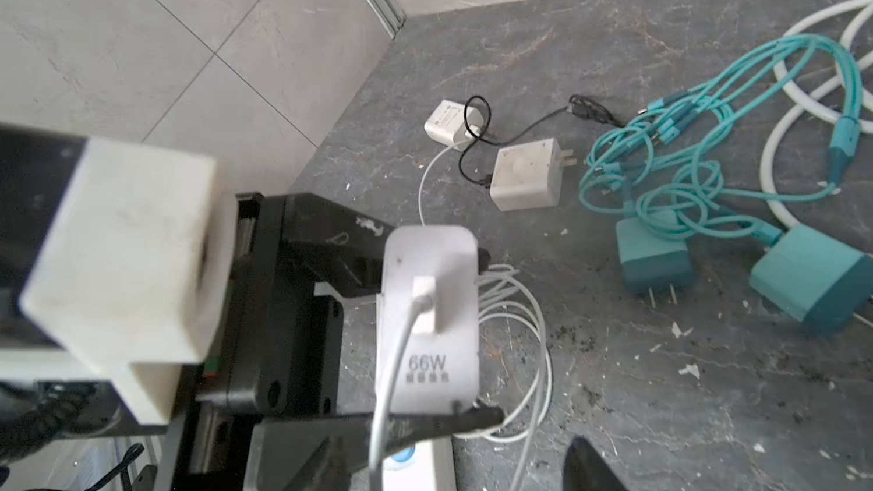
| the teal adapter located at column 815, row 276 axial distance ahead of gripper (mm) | 113 |
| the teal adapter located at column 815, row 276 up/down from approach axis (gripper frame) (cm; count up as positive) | -2.8 |
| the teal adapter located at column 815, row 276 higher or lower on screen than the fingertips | higher |
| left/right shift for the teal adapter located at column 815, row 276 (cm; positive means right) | +19.5 |
